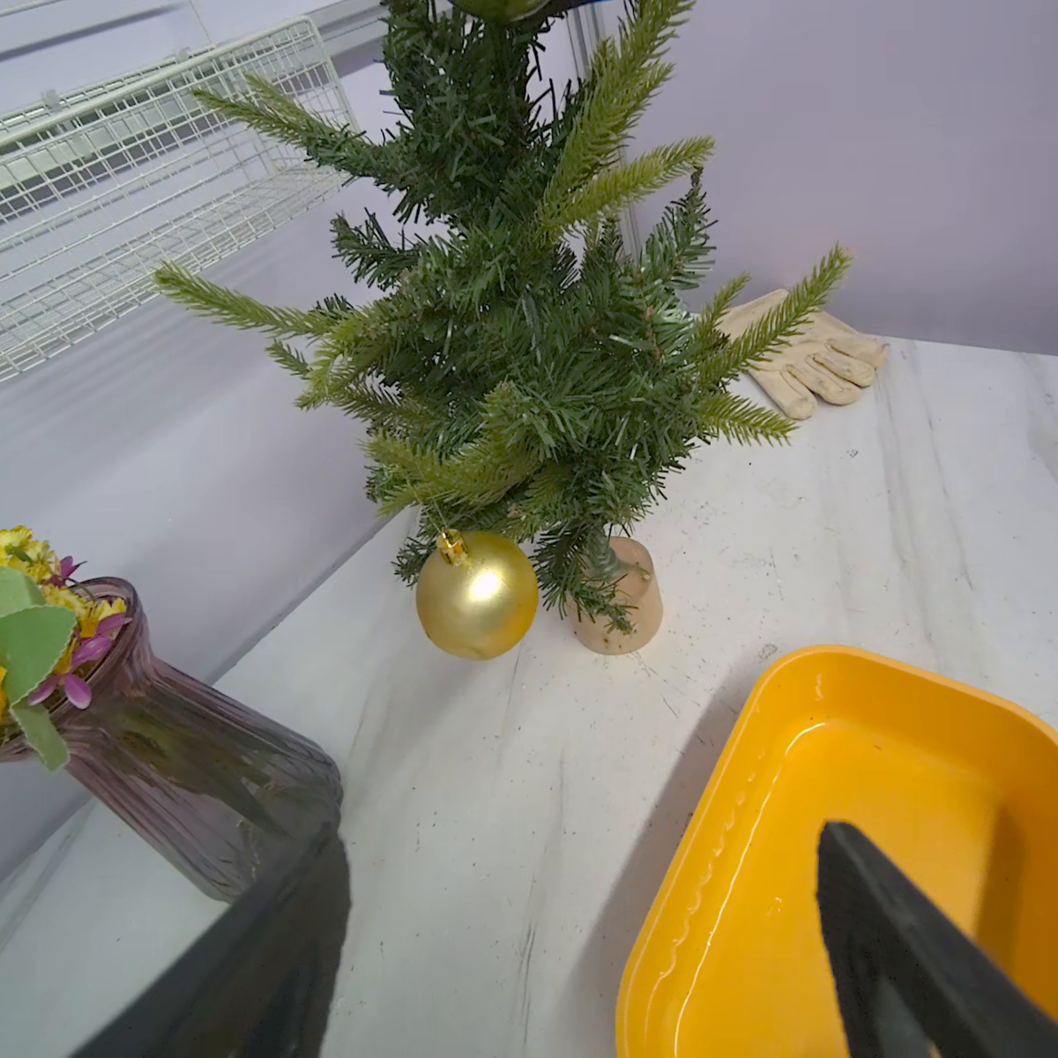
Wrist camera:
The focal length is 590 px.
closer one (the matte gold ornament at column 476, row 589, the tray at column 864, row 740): The matte gold ornament.
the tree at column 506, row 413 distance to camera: 256 mm.
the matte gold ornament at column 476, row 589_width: 56 mm.
